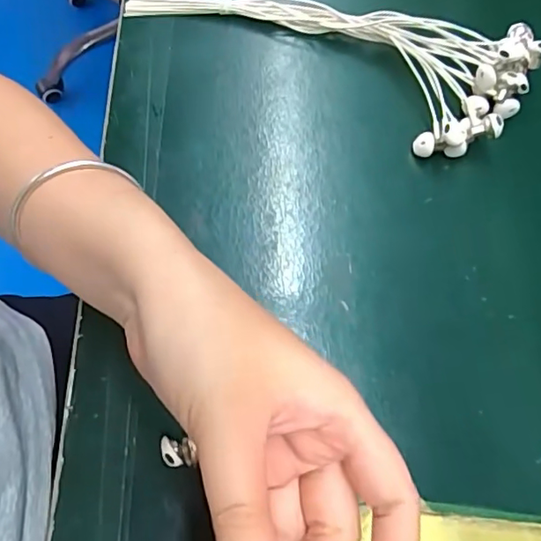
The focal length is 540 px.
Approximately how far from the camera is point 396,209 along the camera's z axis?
0.336 meters

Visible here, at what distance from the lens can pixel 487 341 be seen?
1.025 feet

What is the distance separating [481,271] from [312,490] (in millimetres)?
183

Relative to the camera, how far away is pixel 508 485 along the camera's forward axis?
288mm

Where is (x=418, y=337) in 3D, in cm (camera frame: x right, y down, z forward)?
(8.4, 3.7, 31.0)

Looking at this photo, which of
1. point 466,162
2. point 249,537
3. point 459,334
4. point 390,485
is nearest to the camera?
point 249,537

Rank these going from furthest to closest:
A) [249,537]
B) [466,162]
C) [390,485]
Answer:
[466,162] → [390,485] → [249,537]

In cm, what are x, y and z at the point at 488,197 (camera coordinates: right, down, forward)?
(13.7, -4.7, 34.1)

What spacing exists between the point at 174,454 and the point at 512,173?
0.266m

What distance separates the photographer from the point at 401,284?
1.040 feet

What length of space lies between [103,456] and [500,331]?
22.8cm

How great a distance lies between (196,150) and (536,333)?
0.759ft

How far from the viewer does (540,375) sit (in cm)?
30.7

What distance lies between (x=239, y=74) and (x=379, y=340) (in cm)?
20.2

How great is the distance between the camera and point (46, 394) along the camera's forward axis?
1.261 ft

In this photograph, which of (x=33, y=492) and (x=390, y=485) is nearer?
(x=390, y=485)

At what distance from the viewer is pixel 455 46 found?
361 mm

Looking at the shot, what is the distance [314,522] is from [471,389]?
0.468 ft

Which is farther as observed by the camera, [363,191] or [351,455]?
[363,191]

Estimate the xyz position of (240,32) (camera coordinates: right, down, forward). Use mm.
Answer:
(-22, -175, 380)

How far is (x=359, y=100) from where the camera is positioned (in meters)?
0.361

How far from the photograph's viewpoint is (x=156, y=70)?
13.93 inches

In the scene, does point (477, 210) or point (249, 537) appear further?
point (477, 210)
